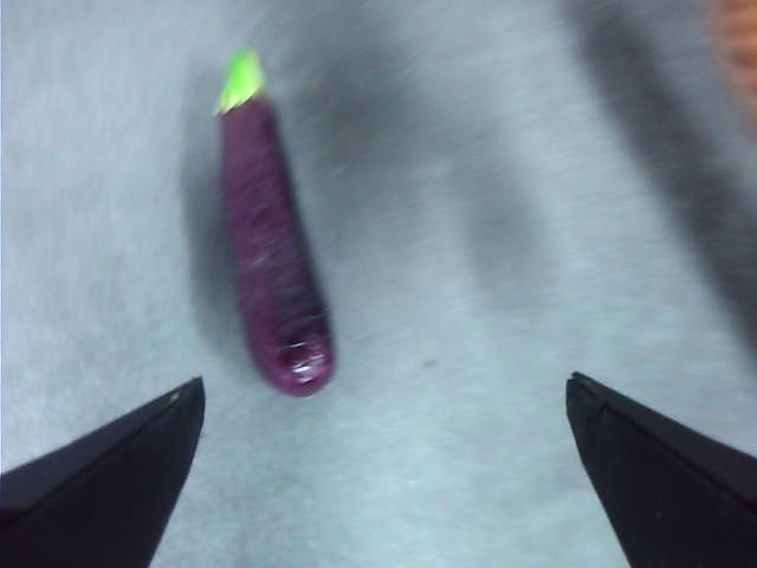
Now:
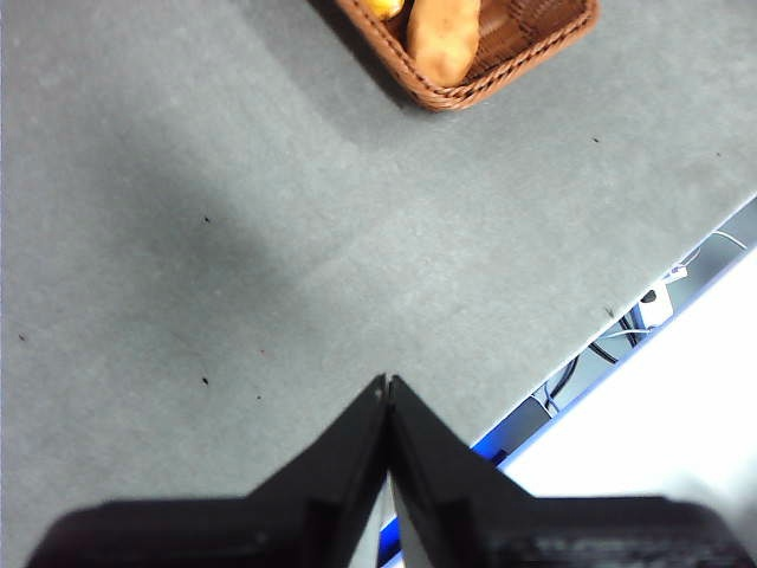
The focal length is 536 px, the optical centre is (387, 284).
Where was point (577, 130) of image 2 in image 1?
out of view
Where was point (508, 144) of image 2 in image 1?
out of view
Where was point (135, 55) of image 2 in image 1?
[402, 76]
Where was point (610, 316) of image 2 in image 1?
out of view
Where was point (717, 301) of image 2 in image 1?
out of view
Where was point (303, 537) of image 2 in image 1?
on the gripper
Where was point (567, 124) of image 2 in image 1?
out of view
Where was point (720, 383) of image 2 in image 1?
out of view
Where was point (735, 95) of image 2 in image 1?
out of view
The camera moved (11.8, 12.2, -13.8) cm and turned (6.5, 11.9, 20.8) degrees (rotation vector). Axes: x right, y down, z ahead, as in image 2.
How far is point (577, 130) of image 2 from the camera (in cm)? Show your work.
Match in image 1: out of view, so can't triangulate
Depth ≈ 49.8 cm
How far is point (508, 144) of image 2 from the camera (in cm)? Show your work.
Match in image 1: out of view, so can't triangulate
Depth ≈ 48.1 cm
